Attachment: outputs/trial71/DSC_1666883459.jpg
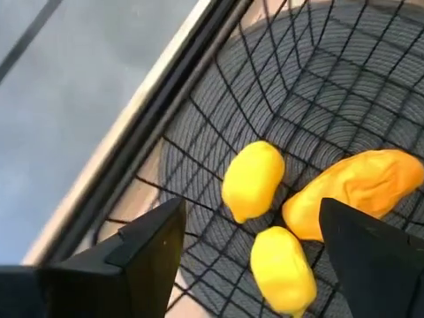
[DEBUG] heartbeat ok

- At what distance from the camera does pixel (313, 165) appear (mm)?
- 264 millimetres
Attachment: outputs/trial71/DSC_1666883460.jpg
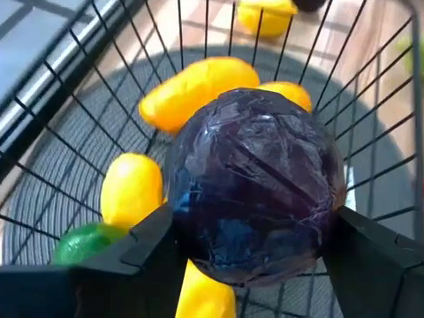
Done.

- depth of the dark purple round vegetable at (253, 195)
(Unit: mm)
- 74 millimetres
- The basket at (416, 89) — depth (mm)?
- 162 millimetres
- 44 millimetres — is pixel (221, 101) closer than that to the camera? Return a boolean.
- false
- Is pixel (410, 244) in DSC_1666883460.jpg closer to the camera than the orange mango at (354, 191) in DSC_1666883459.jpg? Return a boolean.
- true
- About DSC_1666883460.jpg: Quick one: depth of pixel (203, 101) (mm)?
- 247 millimetres
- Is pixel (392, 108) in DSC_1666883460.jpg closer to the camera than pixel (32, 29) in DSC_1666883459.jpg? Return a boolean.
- true
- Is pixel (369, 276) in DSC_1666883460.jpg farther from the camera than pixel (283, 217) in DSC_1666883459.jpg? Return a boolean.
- false
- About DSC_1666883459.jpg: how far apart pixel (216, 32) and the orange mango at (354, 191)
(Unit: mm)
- 221 millimetres
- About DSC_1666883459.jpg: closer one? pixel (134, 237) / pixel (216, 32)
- pixel (134, 237)
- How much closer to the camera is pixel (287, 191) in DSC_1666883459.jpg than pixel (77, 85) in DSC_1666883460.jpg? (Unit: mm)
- 53 millimetres
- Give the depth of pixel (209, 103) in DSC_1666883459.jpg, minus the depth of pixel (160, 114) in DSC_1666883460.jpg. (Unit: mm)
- 52 millimetres
